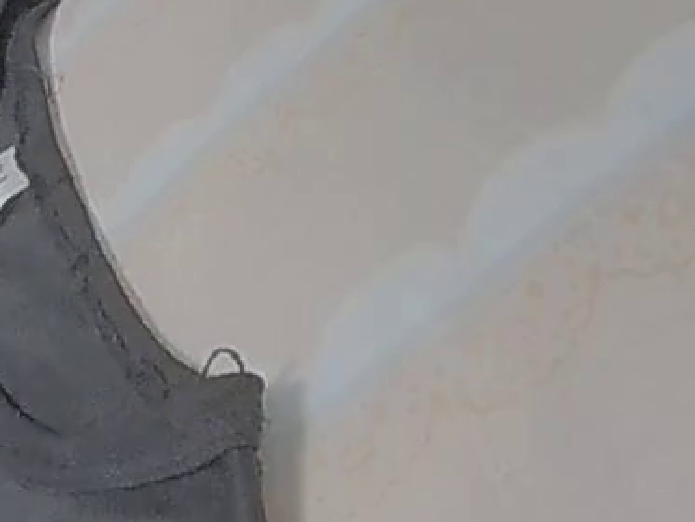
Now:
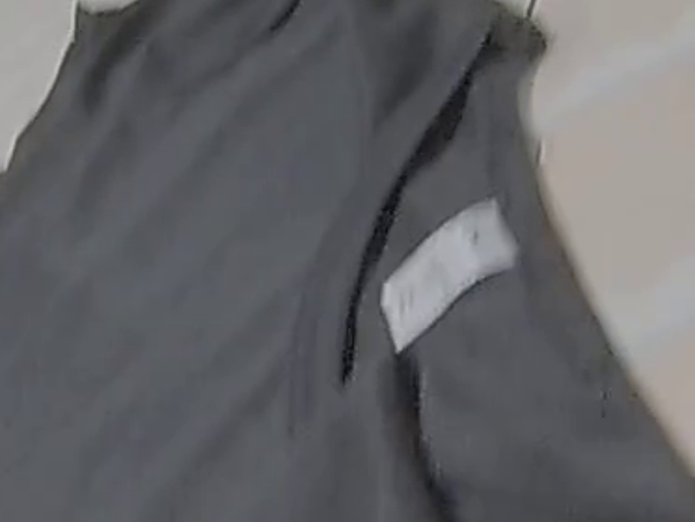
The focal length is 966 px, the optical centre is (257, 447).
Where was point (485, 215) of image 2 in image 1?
[8, 155]
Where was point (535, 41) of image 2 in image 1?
out of view
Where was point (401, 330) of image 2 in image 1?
out of view
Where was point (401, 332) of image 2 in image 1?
out of view
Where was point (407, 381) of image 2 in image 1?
out of view
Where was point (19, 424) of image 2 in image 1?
out of view
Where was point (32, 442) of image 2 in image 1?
out of view
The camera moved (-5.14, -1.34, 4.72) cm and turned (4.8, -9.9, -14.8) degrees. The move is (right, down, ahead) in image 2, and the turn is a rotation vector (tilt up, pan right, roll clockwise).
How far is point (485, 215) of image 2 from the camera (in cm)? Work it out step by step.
Same point in image 1: (8, 155)
Lens distortion: too large to triangulate
Depth ≈ 20.4 cm
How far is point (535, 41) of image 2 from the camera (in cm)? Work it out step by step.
Same point in image 1: out of view, so can't triangulate
Depth ≈ 23.9 cm
